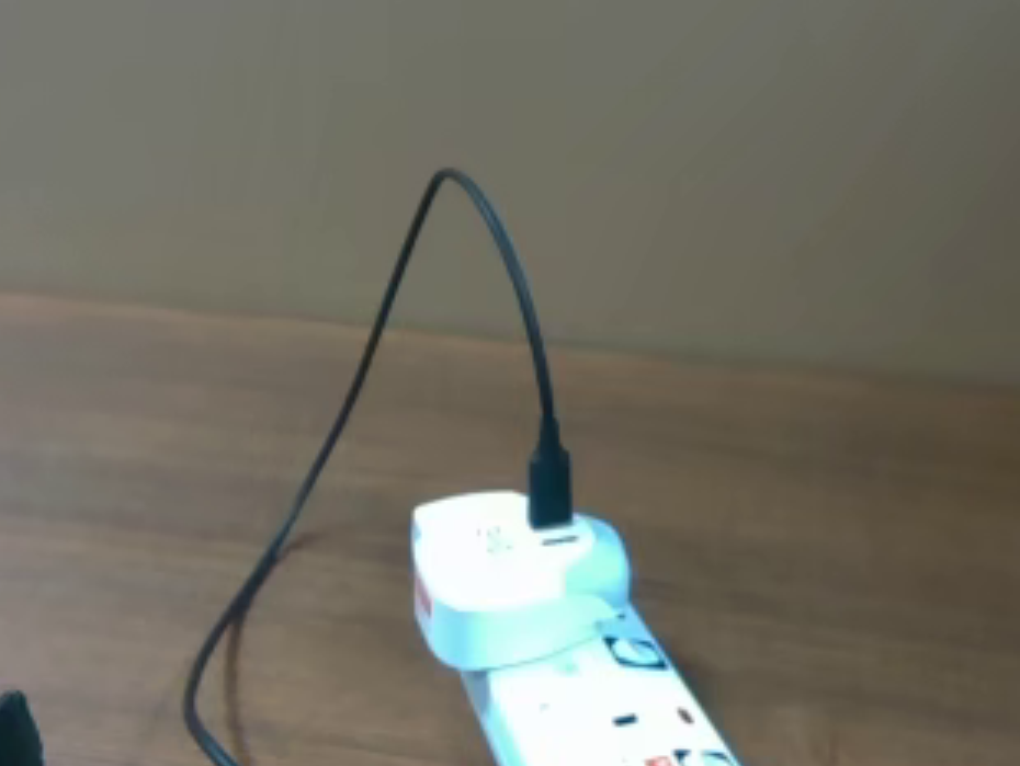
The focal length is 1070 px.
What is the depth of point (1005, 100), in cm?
56.6
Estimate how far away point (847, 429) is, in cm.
57.0
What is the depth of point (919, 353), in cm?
63.5
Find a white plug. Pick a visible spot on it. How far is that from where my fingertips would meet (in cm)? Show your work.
Where the fingertips would meet: pixel (553, 763), depth: about 9.5 cm
White plug: pixel (518, 590), depth: about 34.0 cm
Ahead = object depth - fingertip depth = 34.0 - 9.5 = 24.5 cm
Right of the fingertips: about -1.2 cm
Down from the fingertips: about 3.5 cm
Straight-line distance = sqrt(ahead^2 + right^2 + down^2) = sqrt(24.5^2 + (-1.2)^2 + 3.5^2) = 24.8 cm
